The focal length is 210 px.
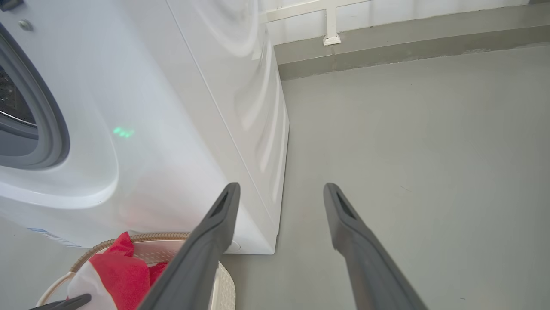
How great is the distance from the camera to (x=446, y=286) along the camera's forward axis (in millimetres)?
316

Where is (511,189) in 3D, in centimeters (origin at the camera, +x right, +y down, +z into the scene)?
(44.1, 7.0, 37.9)

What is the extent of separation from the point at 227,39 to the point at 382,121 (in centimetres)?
47.3

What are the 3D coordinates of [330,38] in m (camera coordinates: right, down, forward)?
(0.203, -0.423, 0.788)

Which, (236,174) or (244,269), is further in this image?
(244,269)

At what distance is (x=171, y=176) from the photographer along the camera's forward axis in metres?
0.234

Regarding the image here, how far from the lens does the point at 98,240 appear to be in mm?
434

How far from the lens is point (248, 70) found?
315mm

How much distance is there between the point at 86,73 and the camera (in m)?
0.150

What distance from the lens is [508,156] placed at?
1.376ft

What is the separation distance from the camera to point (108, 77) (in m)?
0.150

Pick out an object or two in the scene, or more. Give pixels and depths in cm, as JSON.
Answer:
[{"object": "white bracket", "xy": [331, 39], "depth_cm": 78.6}]

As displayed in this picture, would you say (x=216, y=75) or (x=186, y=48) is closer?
(x=186, y=48)

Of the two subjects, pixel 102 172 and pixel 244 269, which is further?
pixel 244 269

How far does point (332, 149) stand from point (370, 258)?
50.4cm

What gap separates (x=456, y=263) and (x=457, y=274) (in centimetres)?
1.7

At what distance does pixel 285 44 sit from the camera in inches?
35.17

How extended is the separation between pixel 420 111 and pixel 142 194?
2.112 ft
